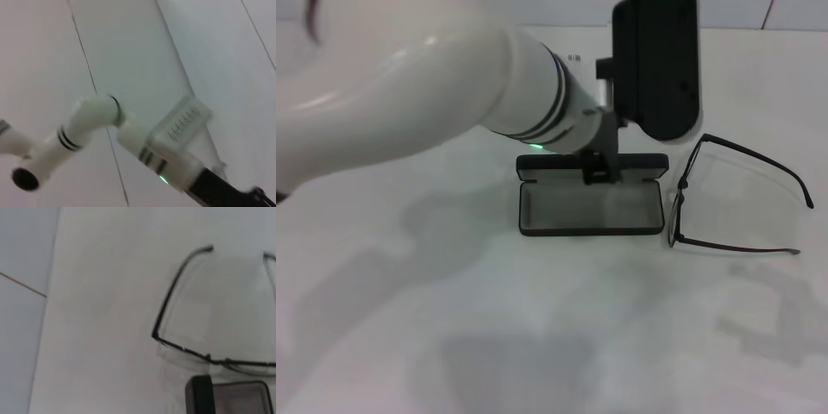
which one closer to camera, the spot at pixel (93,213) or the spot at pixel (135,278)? The spot at pixel (135,278), I think.
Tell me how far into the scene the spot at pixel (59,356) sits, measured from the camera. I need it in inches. 16.9 inches, roughly.
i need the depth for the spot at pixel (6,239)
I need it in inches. About 16.3 inches.
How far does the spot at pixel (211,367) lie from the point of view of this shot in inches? Looks like 12.0 inches.
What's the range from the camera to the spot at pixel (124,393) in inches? Its depth is about 13.8 inches.
